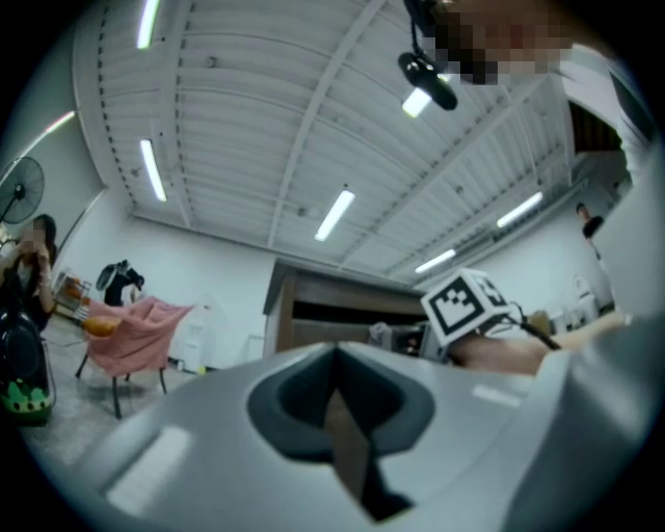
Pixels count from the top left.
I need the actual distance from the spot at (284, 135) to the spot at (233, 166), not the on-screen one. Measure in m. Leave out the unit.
0.95
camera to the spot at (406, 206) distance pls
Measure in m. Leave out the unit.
2.37
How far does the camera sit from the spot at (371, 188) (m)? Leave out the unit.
2.33
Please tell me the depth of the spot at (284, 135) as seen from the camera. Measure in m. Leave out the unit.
1.59
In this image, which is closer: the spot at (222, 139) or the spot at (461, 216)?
spot at (222, 139)
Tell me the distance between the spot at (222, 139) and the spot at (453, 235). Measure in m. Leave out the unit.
4.60
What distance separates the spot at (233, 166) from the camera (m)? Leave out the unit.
1.88
